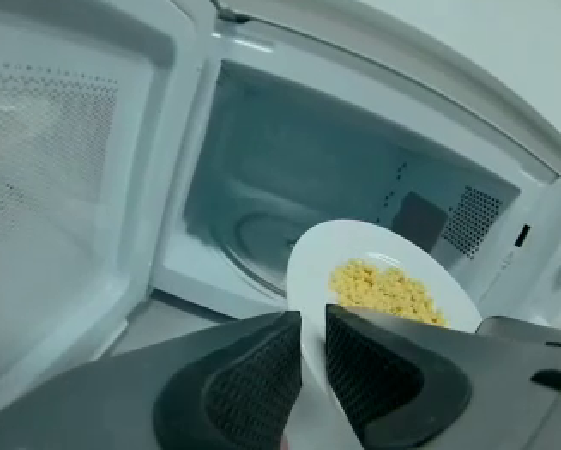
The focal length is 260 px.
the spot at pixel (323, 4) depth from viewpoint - 34.5 inches
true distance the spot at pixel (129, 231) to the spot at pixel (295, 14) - 46.6 inches
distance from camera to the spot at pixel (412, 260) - 7.7 inches
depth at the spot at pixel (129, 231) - 6.2 inches
